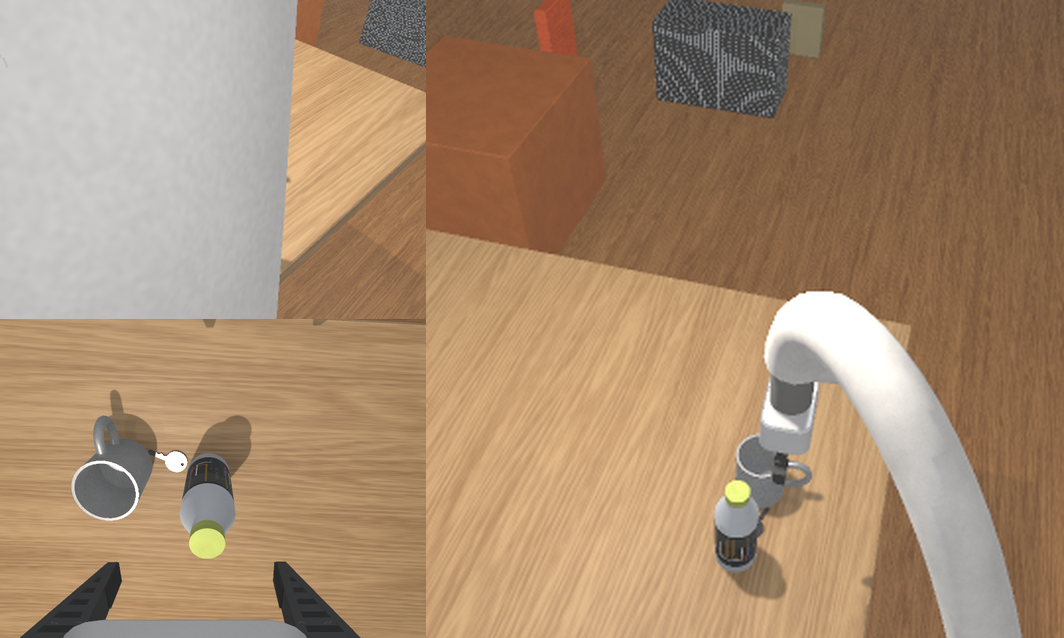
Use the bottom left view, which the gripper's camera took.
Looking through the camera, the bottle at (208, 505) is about 27.1 centimetres away.
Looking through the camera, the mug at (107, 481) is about 39.0 centimetres away.
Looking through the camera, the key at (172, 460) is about 38.2 centimetres away.
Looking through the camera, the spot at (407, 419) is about 36.6 centimetres away.
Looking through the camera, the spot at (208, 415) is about 36.3 centimetres away.
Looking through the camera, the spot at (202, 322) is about 32.4 centimetres away.
